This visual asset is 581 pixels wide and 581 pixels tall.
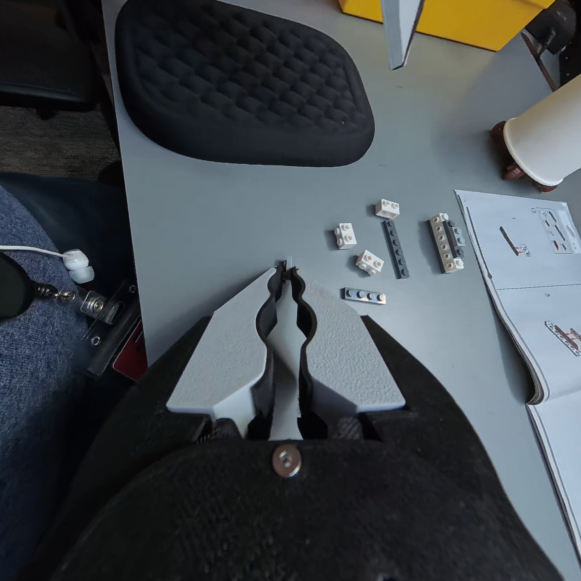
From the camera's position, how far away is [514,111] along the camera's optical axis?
313 millimetres

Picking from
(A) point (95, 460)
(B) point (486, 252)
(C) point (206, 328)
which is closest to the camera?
(A) point (95, 460)

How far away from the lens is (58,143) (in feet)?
2.718

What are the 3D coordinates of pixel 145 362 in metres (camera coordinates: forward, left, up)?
(0.152, 0.091, -0.045)

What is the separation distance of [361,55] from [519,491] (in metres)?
0.390

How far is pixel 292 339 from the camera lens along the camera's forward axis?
0.147 m

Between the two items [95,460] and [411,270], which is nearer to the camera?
[95,460]

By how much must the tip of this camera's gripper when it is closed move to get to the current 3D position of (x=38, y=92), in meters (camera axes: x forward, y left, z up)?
(0.032, 0.190, 0.137)

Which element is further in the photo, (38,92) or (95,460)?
(38,92)

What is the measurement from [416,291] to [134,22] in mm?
257

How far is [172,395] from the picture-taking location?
2.63 inches

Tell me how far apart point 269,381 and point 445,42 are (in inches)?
17.98

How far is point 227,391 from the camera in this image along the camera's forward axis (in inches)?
2.67

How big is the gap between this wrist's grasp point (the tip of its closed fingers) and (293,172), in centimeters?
7.9

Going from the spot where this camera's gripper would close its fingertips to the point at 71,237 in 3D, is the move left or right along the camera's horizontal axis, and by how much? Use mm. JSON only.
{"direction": "left", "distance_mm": 169}

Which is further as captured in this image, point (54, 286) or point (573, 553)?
point (573, 553)

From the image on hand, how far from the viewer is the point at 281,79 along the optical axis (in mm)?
177

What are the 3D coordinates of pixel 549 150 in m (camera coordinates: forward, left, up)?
(0.232, -0.247, 0.133)

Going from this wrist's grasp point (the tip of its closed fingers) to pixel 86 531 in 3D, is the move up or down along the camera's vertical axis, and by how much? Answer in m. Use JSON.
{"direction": "down", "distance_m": 0.054}

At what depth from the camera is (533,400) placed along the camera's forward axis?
0.183 metres

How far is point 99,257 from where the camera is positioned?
193 millimetres

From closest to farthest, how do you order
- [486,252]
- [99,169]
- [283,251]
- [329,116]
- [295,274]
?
[295,274] < [283,251] < [329,116] < [486,252] < [99,169]

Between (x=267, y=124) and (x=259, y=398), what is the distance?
0.166 meters

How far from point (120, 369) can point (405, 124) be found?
31.2 centimetres

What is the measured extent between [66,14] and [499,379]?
0.914 meters

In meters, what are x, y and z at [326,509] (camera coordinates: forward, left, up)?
(0.044, -0.006, -0.039)

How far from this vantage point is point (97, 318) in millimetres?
141
